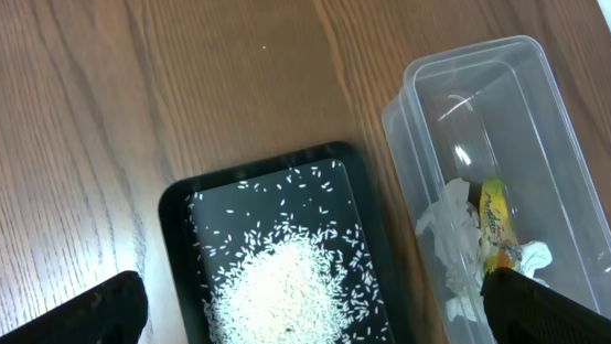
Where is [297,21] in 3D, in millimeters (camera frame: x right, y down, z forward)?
(-9, -163, 384)

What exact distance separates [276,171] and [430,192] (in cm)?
14.7

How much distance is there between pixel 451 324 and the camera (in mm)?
357

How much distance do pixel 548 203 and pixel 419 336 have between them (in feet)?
0.59

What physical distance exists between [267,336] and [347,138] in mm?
209

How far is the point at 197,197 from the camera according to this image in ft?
1.13

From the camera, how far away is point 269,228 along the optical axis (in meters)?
0.35

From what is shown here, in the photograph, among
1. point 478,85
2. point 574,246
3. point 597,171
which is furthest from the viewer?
point 597,171

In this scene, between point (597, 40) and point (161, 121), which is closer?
point (161, 121)

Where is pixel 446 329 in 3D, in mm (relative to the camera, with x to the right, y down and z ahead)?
(143, 160, 363)

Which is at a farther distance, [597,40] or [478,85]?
[597,40]

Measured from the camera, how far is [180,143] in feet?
1.16

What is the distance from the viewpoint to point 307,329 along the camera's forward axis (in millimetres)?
345

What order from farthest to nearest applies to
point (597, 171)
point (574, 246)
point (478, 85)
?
point (597, 171), point (478, 85), point (574, 246)

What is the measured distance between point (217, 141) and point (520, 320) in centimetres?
31.9

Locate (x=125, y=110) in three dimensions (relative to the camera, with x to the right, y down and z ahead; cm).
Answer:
(-17.7, -6.0, 35.2)

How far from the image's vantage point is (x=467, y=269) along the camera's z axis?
278mm

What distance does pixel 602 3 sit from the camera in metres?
0.43

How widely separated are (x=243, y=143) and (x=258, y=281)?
0.14 meters

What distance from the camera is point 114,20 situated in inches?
14.20

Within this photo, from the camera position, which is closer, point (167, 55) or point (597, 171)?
point (167, 55)

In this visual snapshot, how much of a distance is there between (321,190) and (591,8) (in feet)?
1.36

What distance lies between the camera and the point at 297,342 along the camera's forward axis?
34.2cm
